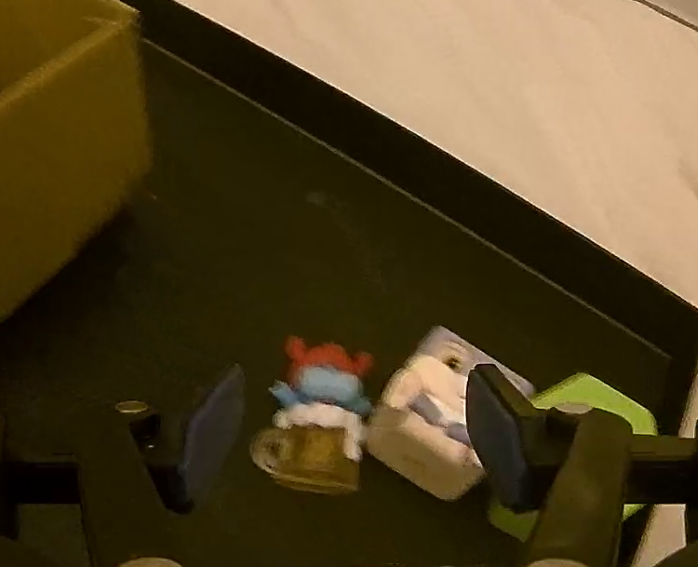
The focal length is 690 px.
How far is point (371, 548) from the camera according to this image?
241mm

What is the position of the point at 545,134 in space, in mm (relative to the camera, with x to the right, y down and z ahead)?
(114, -85, 384)

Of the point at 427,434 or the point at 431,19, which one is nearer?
the point at 427,434

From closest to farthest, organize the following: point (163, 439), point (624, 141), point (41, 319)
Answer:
1. point (163, 439)
2. point (41, 319)
3. point (624, 141)

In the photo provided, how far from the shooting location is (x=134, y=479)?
0.08 meters

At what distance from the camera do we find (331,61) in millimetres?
392

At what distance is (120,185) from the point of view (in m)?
0.27

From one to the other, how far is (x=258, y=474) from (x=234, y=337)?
0.06 m

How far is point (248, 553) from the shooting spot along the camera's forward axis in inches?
9.16

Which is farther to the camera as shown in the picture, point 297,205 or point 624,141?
point 624,141

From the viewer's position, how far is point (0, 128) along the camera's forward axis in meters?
0.19

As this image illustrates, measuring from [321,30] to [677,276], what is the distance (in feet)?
0.83

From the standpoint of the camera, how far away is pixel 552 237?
31.3 centimetres

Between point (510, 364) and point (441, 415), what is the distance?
0.07 m

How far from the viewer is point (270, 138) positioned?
347mm

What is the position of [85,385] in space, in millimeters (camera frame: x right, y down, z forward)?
(-103, 42, 256)

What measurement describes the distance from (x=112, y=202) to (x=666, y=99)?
365 mm

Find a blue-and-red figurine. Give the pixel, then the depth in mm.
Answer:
(323,390), 250 mm
